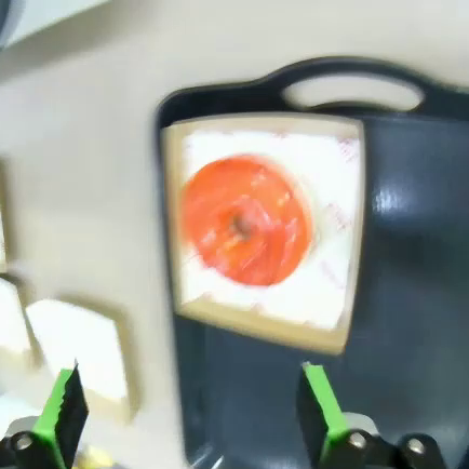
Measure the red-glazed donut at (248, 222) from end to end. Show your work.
Actual size ≈ 9.0 cm
Edge pixels: (207, 164), (288, 276)
Apparent size = √((288 - 207)² + (276 - 164)²) = 138 px
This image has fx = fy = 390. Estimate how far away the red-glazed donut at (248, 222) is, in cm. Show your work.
Depth = focal length × actual size / apparent size = 390 × 9.0 / 138 = 25.4 cm
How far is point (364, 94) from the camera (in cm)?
20.7
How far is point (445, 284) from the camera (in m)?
0.217
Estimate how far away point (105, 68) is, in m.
0.303
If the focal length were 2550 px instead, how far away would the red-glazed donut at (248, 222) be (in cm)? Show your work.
Depth = focal length × actual size / apparent size = 2550 × 9.0 / 138 = 166.3 cm
